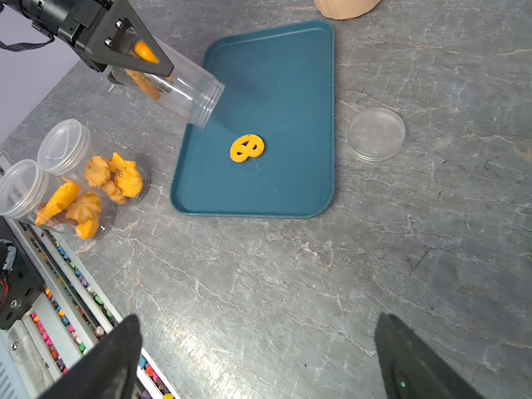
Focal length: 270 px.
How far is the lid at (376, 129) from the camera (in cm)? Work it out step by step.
Real size ≈ 6.7 cm
Edge pixels: (376, 108), (376, 161)
Size in pixels = 161 − 108 = 53 px
Distance = focal length × real size / size in pixels = 270 × 6.7 / 53 = 34.1 cm
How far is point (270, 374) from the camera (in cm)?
26.8
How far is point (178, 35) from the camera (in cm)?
54.6
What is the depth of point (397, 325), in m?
0.083
